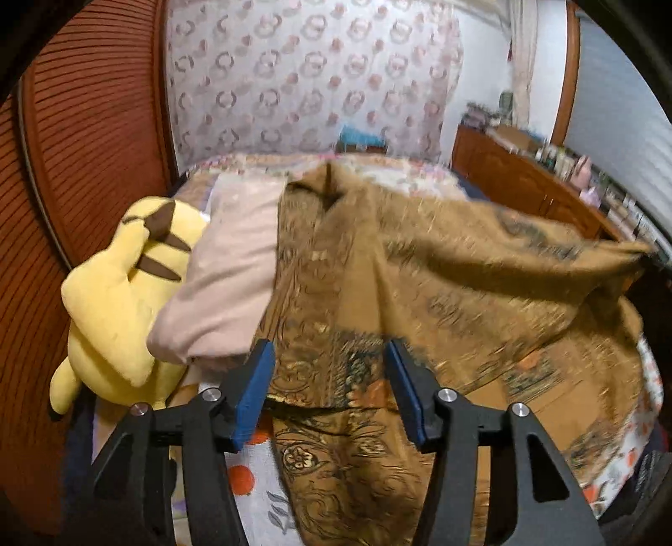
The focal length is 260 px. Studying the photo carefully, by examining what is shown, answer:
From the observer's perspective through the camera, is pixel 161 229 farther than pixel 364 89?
No

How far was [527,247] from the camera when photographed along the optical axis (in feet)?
0.873

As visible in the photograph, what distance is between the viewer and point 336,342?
0.149m

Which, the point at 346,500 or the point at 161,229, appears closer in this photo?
the point at 346,500

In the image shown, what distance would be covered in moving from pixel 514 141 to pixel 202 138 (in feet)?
7.540

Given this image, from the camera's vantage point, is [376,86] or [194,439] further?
[376,86]

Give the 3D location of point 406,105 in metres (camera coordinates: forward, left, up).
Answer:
(1.597, -0.602, 1.377)

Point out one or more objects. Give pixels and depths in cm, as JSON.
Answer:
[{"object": "yellow plush toy", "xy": [118, 311], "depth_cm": 25.4}]

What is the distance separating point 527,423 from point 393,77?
2144mm

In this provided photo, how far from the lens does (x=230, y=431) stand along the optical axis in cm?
6.3

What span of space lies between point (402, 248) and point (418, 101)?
202.8cm

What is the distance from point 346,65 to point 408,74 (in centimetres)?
46.9

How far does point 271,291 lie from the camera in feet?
0.591

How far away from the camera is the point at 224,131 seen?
1609mm

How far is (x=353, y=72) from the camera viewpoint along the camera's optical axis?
1.412 m

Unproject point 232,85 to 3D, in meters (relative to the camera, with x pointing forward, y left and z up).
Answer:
(1.362, 0.692, 1.418)

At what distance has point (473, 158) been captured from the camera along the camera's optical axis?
1681 millimetres

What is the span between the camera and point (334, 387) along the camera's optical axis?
139 millimetres
